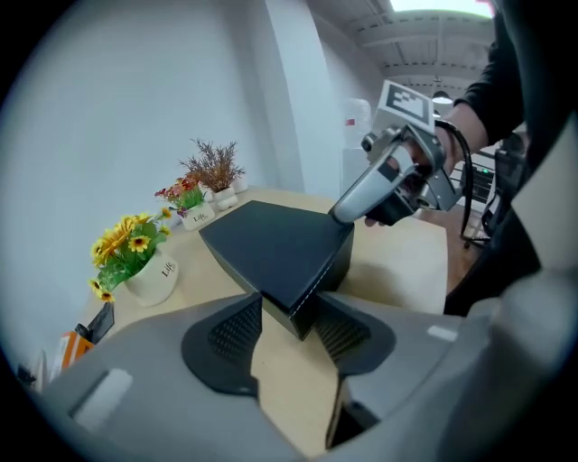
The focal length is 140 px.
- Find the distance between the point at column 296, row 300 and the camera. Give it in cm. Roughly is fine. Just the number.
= 9
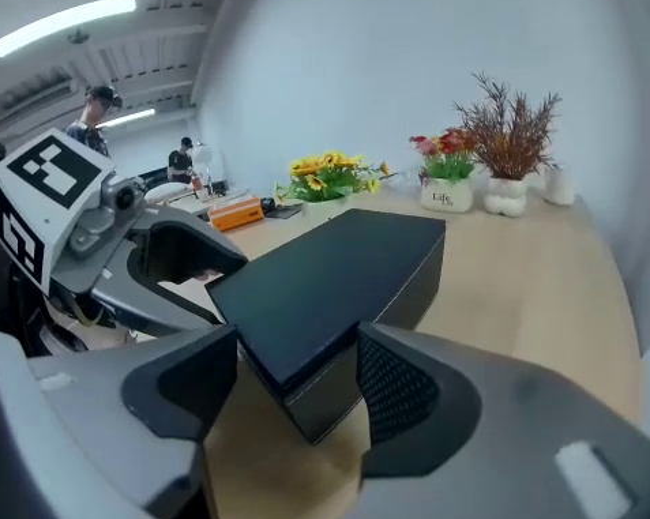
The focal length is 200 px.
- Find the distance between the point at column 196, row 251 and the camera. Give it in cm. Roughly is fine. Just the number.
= 17
